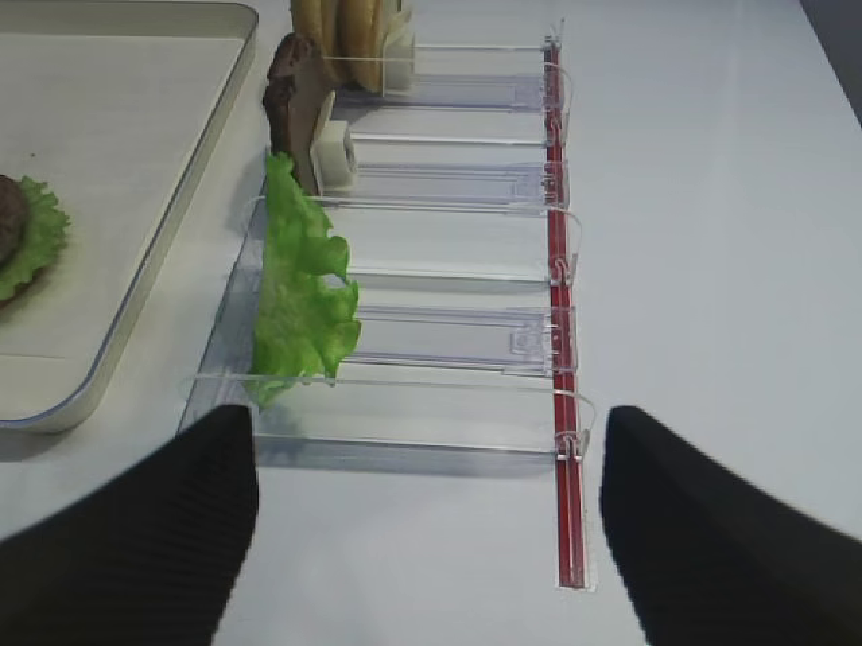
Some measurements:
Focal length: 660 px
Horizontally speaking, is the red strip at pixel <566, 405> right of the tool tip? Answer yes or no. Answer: Yes.
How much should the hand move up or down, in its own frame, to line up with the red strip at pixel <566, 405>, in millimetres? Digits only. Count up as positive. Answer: -90
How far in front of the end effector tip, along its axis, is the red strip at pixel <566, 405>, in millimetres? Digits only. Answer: 180
